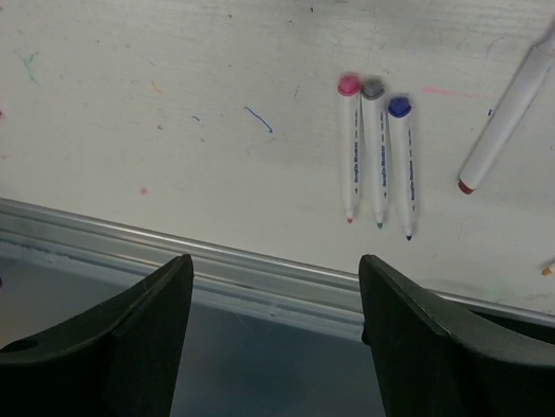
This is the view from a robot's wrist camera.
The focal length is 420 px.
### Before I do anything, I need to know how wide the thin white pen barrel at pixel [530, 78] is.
1.4 cm

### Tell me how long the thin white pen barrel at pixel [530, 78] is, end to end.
8.5 cm

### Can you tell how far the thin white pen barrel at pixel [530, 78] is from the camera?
21.1 cm

